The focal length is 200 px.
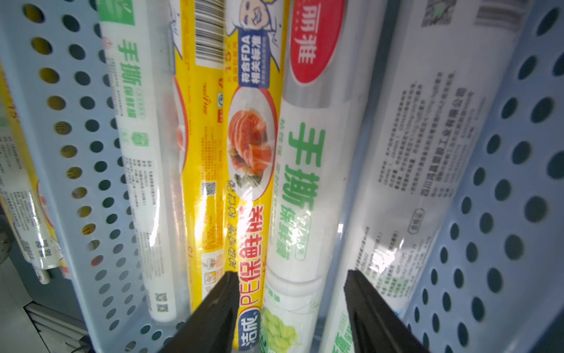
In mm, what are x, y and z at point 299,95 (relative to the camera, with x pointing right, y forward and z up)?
(8, 101, 37)

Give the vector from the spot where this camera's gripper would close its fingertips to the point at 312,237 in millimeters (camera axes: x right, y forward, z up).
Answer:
(13, 32, 13)

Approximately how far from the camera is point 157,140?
138 mm

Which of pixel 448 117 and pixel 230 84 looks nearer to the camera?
pixel 448 117

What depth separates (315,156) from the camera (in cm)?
10.7

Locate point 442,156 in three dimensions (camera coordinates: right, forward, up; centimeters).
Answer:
(7.4, 9.2, 0.7)

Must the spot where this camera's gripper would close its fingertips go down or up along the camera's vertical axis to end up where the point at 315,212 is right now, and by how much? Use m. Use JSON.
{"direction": "up", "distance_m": 0.029}

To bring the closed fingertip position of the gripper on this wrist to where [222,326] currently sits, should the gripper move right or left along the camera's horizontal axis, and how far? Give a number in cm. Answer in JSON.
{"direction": "left", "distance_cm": 3.0}

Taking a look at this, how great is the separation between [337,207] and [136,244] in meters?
0.19

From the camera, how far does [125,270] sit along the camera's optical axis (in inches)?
7.10

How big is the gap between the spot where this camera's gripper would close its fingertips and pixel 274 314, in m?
0.08

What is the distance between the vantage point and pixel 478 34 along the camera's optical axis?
79mm

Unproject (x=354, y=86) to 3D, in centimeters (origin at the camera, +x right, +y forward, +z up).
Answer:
(3.4, 9.6, 4.0)

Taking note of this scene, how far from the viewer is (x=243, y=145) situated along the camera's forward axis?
4.83 inches

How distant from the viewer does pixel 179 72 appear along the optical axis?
12.1cm

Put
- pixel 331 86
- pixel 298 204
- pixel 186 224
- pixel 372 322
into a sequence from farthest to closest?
pixel 186 224 > pixel 298 204 > pixel 331 86 > pixel 372 322

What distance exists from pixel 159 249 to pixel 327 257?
136 mm

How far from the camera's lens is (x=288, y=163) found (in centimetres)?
11.3

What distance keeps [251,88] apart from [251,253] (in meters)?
0.11

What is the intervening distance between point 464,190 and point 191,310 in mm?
223

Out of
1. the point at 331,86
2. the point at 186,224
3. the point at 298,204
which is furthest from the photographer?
the point at 186,224

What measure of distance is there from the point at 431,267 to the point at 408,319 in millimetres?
41

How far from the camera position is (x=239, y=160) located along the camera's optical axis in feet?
0.42

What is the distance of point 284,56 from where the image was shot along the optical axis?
0.348ft

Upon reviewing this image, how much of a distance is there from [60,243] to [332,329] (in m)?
0.21

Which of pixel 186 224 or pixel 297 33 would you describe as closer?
pixel 297 33

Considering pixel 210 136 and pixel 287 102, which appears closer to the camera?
pixel 287 102
